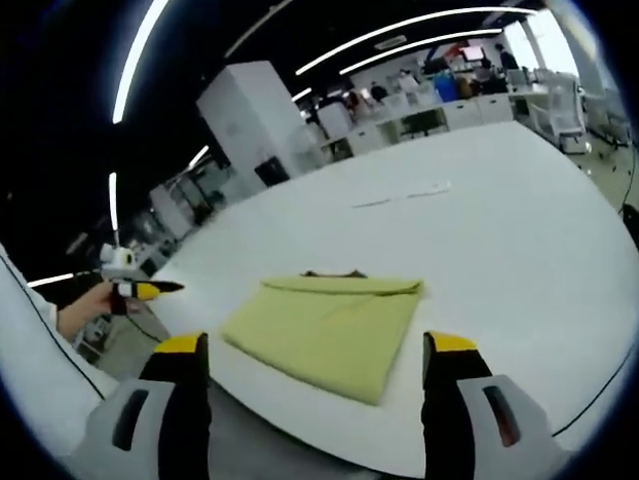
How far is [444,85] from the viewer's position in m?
1.588

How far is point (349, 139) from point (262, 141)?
1.308m

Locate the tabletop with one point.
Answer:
[524,219]

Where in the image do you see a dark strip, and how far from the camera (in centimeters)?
(334, 273), 44.1 centimeters

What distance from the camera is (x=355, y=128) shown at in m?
2.295

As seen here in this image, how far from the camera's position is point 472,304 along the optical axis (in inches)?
9.19

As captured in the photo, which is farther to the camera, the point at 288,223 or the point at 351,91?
the point at 351,91

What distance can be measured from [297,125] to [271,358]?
3537 mm

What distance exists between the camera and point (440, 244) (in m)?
0.354

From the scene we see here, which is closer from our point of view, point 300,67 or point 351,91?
point 351,91

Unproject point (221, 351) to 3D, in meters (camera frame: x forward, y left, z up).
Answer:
(0.391, 0.209, -0.239)

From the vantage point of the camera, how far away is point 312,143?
269.4 cm

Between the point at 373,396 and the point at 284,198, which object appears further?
the point at 284,198

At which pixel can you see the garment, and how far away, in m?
(330,332), 0.321 m

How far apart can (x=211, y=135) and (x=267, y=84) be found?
129.1 cm

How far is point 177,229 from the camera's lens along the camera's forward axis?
20.300 ft

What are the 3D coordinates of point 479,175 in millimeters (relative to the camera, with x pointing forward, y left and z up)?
(450, -428, 173)

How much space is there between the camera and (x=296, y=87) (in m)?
5.904

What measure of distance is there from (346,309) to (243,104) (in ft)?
10.557

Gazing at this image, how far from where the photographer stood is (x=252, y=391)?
0.280 m
